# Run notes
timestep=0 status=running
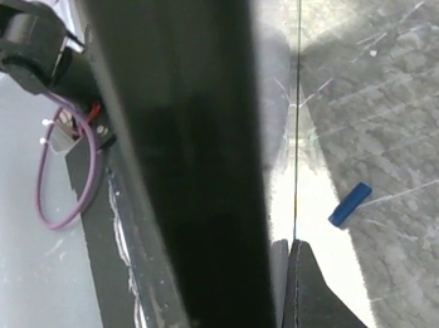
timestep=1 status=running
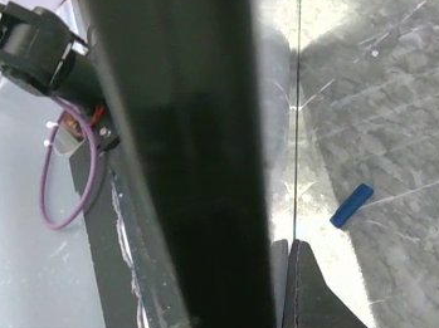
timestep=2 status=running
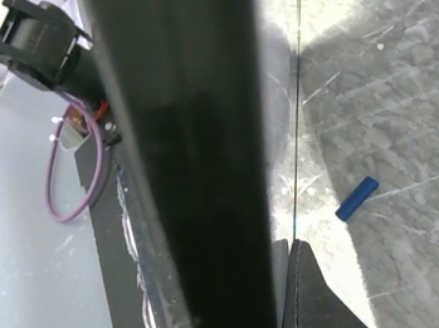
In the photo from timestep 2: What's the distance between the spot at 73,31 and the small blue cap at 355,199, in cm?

41.3

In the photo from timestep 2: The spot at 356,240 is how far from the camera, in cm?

36.9

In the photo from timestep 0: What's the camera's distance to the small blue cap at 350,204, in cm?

38.2

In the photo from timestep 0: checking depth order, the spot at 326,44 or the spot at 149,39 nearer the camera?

spot at 149,39

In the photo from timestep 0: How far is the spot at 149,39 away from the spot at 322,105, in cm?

41.2

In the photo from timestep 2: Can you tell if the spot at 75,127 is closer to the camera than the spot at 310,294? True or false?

false

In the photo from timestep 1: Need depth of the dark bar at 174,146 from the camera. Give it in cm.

5.1

